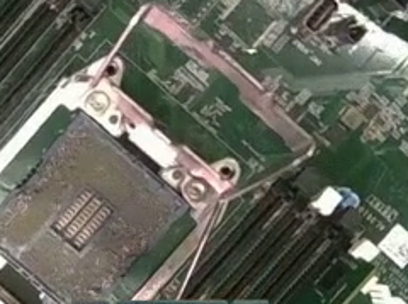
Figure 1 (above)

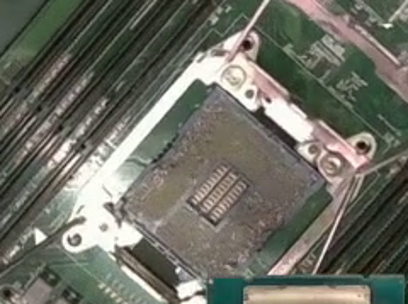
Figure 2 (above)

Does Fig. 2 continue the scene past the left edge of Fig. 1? yes
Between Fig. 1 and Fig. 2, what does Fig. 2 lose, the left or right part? right
